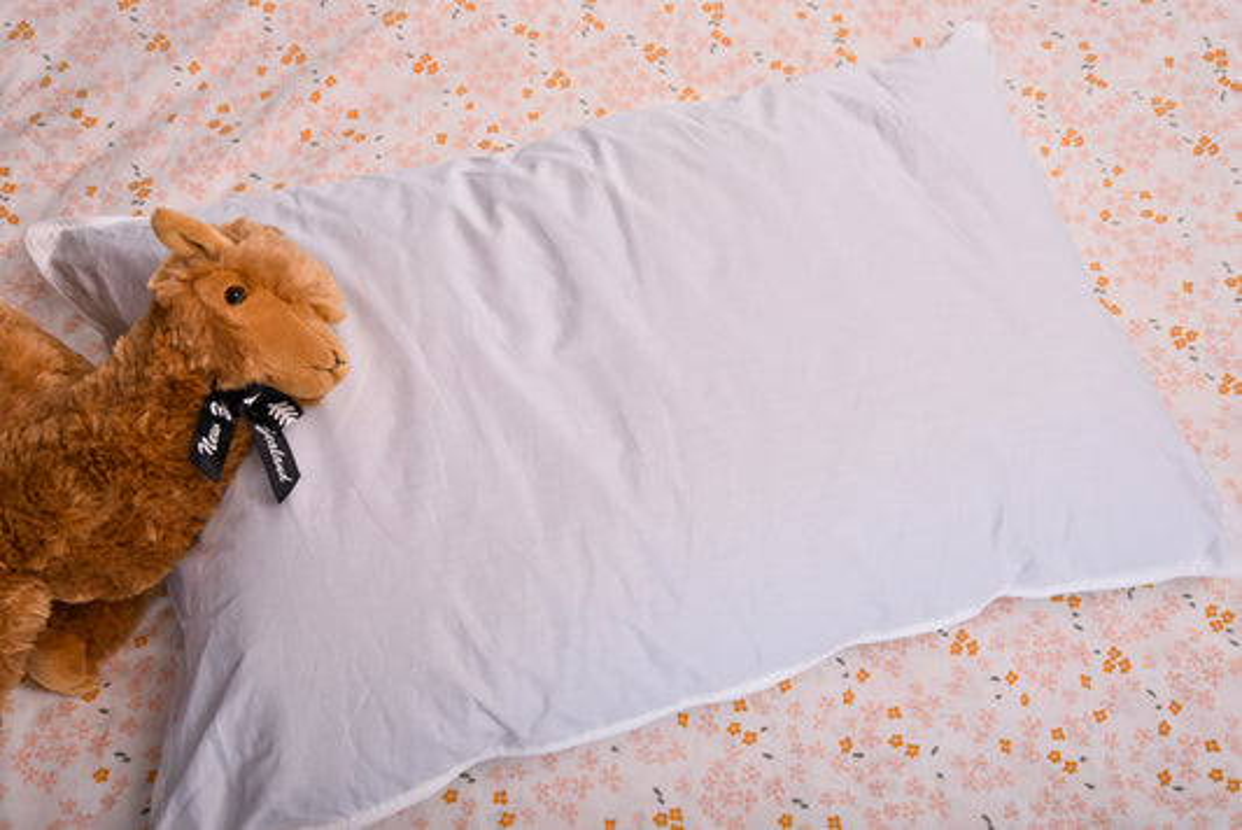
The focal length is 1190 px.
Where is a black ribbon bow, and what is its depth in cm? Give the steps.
Pixel: (262, 430)
Edges: (199, 416), (292, 451)
Apparent size = sqrt((292 - 199)^2 + (451 - 416)^2) = 99 px
Physical size: about 5.3 cm
Depth = focal length * physical size / apparent size = 1190 * 5.3 / 99 = 63.7 cm
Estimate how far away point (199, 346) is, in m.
0.610
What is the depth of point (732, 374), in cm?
65.6
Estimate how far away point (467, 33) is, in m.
0.891
